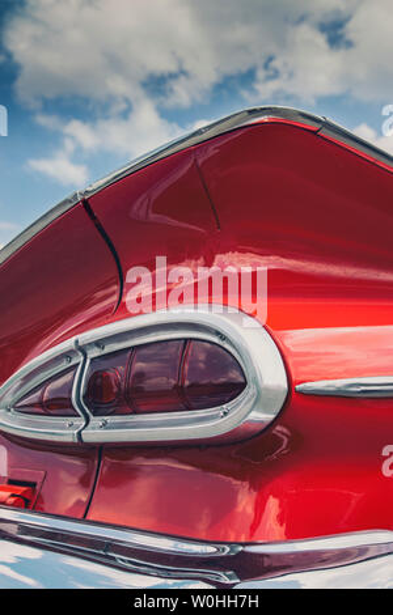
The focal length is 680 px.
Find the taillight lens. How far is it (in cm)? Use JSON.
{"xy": [163, 378], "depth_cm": 108.8}
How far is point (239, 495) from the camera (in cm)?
103.6
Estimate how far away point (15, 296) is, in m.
1.300
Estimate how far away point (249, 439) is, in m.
1.037
